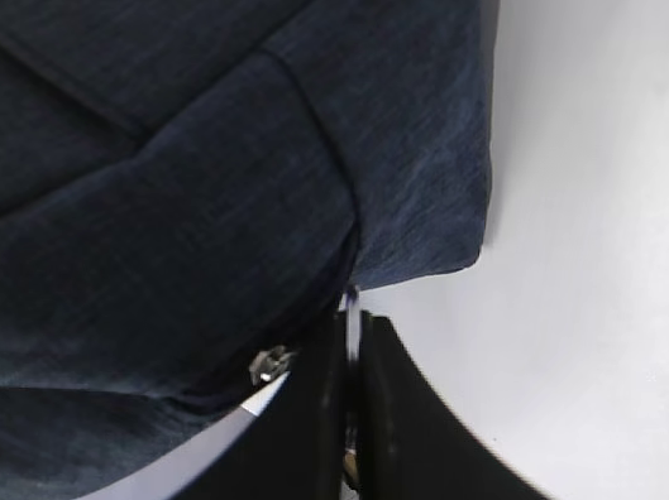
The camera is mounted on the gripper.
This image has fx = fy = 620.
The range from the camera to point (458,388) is 0.286m.
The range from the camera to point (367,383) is 0.092m.
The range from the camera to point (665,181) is 0.168m.
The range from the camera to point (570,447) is 0.251m.
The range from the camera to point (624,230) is 0.185m.
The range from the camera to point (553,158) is 0.191m.
